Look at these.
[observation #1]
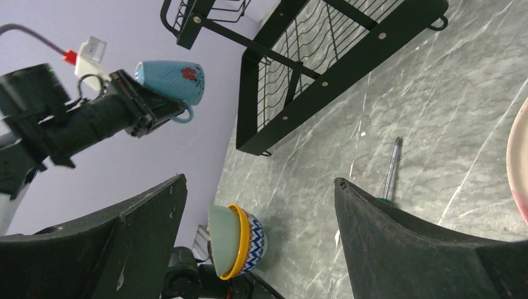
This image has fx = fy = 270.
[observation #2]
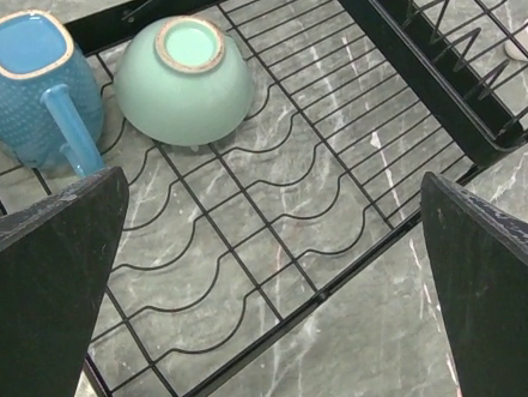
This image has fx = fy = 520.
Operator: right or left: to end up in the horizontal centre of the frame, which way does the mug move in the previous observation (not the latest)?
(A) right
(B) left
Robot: A
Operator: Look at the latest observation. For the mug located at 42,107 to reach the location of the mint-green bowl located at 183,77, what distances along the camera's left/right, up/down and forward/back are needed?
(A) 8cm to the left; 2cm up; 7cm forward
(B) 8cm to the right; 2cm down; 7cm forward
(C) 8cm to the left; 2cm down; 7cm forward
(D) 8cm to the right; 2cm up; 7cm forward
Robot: D
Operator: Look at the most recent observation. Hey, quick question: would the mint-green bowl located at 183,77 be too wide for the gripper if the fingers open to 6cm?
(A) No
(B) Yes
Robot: B
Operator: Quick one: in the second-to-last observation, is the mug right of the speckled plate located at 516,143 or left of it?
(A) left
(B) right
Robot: A
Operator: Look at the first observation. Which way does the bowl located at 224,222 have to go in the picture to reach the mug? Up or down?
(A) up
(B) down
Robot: A
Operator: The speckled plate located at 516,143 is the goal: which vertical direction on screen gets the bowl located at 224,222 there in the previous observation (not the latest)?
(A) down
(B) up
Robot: B
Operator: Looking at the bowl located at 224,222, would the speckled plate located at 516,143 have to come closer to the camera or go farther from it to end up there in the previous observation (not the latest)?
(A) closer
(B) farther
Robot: B
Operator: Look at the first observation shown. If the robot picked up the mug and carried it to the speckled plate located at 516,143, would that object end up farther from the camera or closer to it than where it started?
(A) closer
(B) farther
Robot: A
